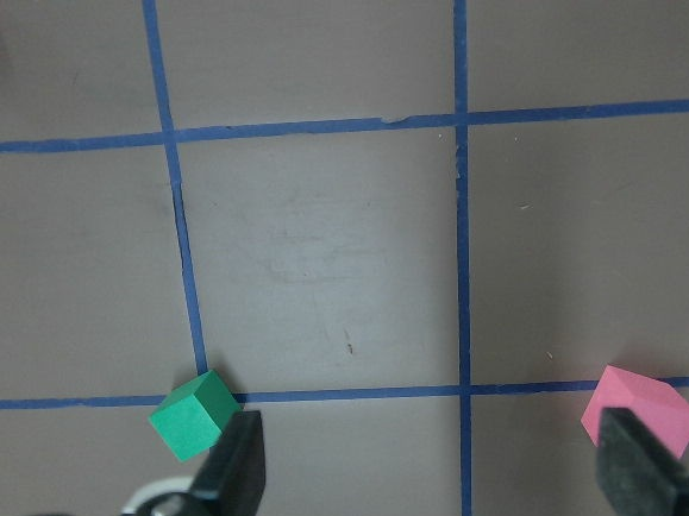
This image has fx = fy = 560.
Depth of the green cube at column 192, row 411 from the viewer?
46.0 centimeters
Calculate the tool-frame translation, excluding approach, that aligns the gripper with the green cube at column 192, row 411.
18.2 centimeters left, then 12.8 centimeters down
